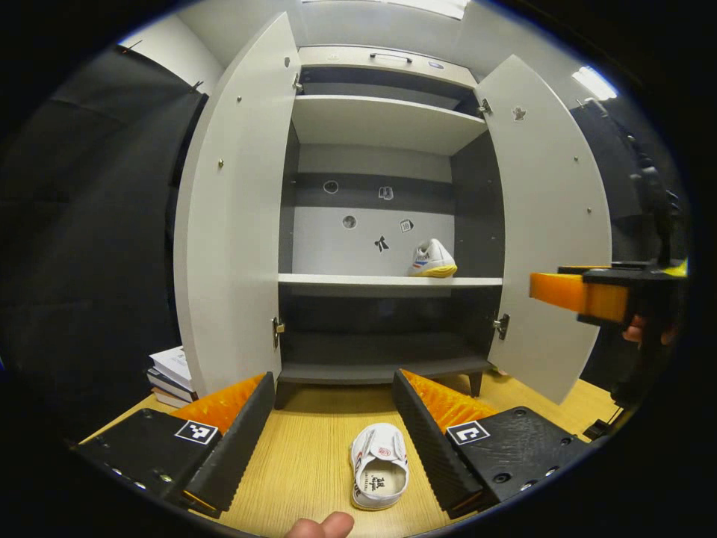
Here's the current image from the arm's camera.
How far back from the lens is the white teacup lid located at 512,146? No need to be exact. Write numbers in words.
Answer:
Not in the image.
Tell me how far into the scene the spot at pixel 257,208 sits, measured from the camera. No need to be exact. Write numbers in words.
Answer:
Twelve inches.
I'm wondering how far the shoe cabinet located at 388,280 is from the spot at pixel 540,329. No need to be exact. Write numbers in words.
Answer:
Twelve inches.
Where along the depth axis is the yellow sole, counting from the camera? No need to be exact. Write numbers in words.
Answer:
Sixteen inches.
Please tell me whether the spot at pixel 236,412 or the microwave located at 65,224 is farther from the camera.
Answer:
Not visible.
